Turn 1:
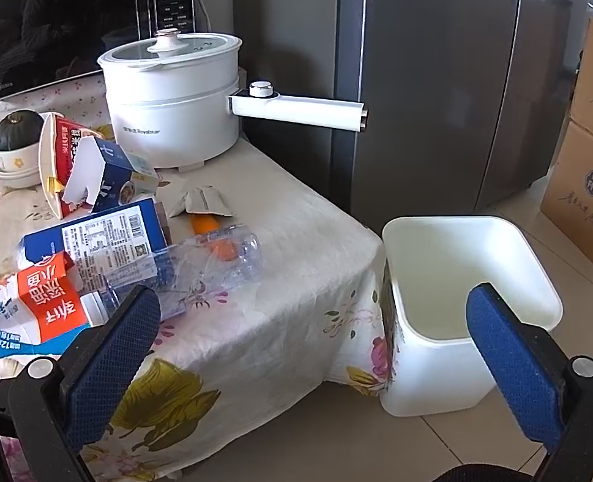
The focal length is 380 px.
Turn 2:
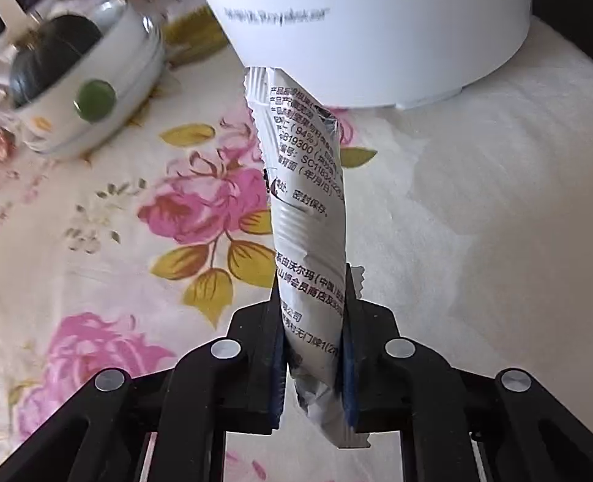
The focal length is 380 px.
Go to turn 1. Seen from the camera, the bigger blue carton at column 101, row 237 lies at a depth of 362 mm.
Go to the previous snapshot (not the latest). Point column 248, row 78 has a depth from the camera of 945 mm.
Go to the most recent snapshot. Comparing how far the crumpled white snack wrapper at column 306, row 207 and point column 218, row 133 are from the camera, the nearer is the crumpled white snack wrapper at column 306, row 207.
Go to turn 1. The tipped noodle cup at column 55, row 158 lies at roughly 427 mm from the camera.
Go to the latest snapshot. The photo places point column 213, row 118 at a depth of 273 mm.
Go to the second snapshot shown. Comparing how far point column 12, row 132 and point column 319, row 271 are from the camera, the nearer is point column 319, row 271.
